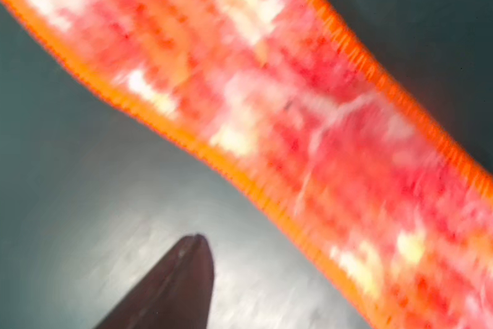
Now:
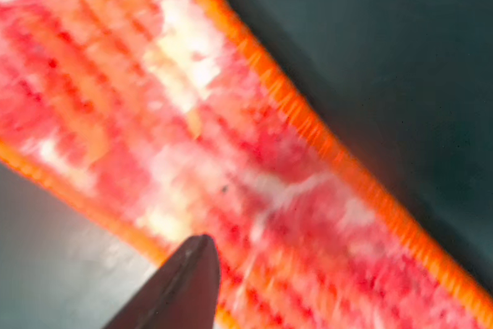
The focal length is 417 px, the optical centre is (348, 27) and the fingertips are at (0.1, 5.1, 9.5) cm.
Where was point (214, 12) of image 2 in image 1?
out of view
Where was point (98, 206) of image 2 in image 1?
[178, 127]
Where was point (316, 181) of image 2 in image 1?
[364, 100]
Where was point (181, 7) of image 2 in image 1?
out of view
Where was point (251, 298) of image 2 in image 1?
[309, 203]
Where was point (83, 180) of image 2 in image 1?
[166, 105]
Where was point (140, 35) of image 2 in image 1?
out of view
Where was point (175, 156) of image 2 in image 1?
[245, 81]
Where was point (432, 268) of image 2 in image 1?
[463, 173]
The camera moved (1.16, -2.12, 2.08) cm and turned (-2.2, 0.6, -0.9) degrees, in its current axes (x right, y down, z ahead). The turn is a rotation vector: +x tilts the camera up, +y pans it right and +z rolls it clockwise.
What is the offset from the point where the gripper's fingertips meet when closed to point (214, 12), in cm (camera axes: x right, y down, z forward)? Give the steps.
In image 1: out of view, so can't triangulate
Depth ≈ 10.6 cm
Right of the camera = (x - centre x) × depth / focal length = (214 - 348) × 10.6 / 417 = -3.4 cm
Down from the camera = (y - centre y) × depth / focal length = (12 - 27) × 10.6 / 417 = -0.4 cm
Offset = (right, down, depth) - fingertips = (-3.4, -0.4, 10.6) - (0.1, 5.1, 9.5) = (-3.5, -5.5, 1.1) cm
Would closing now pinch that exact spot? no
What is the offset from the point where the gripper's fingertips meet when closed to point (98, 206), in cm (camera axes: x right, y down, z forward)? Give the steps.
In image 1: (178, 127)
Lens distortion: small
Without the rotation = (178, 127) rotated by (2.2, -0.6, 0.9) degrees = (173, 108)
Disparity in y = 108 - 206 = -98 px
Pixels from centre = 108 - 27 = 81 px
Depth = (focal length × move down - pixels from centre × move ahead) / disparity = (417 × (-2.12) - 81 × 2.08) / (-98) = (-884.04 - 168.48) / (-98) = -1052.52 / (-98) = 10.7 cm
Right of the camera ≈ -6.5 cm
Down from the camera ≈ 4.3 cm
Offset = (right, down, depth) - fingertips = (-6.5, 4.3, 10.7) - (0.1, 5.1, 9.5) = (-6.6, -0.8, 1.2) cm
Would closing now pinch that exact spot? no
